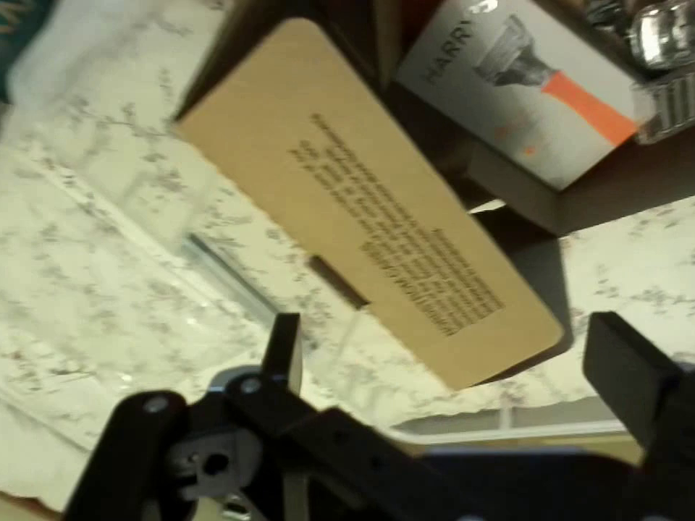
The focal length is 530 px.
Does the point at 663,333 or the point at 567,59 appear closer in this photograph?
the point at 567,59

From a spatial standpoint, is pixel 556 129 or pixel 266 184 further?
pixel 556 129

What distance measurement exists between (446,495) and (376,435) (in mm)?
19

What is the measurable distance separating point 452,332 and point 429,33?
0.773 feet

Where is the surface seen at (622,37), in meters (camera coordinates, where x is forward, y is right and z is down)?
(0.410, 0.212, -0.172)

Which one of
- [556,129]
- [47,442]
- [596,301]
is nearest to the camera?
[556,129]

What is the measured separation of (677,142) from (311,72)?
0.34 meters

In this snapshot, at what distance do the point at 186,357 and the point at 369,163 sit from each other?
0.75 meters

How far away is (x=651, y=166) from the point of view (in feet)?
1.43

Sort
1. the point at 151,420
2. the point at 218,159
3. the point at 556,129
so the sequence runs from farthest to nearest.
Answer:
the point at 556,129
the point at 218,159
the point at 151,420

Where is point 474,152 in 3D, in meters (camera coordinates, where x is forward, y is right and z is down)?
(0.465, 0.111, -0.095)

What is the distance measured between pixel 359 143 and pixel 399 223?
0.192 feet

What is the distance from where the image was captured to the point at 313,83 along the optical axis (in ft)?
0.88

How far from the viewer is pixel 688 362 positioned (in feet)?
2.11

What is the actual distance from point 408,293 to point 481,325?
0.06 m

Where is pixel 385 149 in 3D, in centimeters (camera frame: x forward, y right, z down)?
(28.9, 2.1, -6.0)

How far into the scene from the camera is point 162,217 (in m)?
0.70

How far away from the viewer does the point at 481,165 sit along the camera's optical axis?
0.46 meters

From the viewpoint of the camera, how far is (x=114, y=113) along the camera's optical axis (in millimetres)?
584

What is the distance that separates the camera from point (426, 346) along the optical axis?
14.96 inches

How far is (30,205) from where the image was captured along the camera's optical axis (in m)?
0.74

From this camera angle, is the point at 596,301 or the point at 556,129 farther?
the point at 596,301

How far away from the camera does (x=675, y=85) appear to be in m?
0.41
